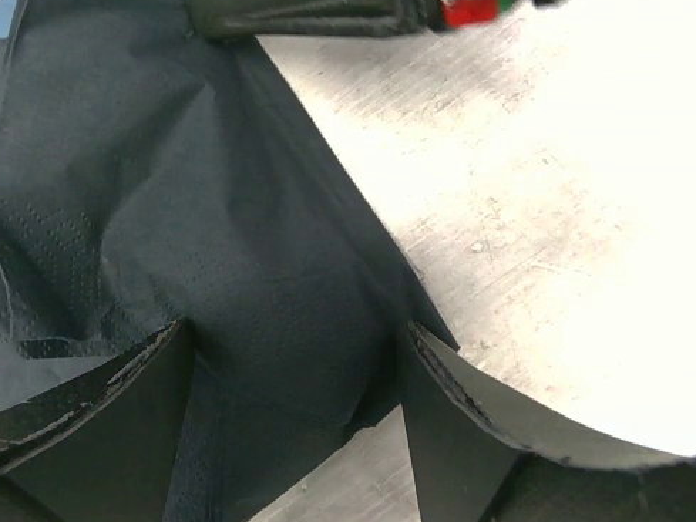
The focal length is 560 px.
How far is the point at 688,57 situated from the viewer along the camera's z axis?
15.7 centimetres

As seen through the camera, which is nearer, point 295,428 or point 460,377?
point 460,377

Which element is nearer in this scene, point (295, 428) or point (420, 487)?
point (420, 487)

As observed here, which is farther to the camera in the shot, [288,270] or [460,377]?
[288,270]

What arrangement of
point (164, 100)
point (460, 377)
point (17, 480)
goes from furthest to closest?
point (164, 100) > point (460, 377) > point (17, 480)

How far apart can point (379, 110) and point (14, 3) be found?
0.10 meters

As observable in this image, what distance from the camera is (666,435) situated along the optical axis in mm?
158

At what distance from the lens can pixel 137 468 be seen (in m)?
0.10

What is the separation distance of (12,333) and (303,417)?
79mm

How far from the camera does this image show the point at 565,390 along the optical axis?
157 mm

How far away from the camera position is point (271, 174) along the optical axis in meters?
0.15

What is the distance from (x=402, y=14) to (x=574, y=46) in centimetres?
8.9

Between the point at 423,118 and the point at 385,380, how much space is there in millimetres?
72

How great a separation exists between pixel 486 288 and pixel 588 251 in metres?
0.03

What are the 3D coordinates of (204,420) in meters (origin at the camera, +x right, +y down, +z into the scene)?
(-0.039, 0.043, 0.148)

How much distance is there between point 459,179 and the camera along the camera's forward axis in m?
0.16

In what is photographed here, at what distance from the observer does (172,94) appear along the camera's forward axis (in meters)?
0.14

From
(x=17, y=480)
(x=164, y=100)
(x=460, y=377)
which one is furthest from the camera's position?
(x=164, y=100)

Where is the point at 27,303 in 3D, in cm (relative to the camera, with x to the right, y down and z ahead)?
(-8.2, 1.1, 13.8)

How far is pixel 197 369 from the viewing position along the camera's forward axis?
14.8 cm

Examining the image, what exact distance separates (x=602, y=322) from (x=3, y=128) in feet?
0.55

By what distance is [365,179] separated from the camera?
0.15m

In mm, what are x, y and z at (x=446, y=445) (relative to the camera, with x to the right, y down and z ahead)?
(17, 33, 100)
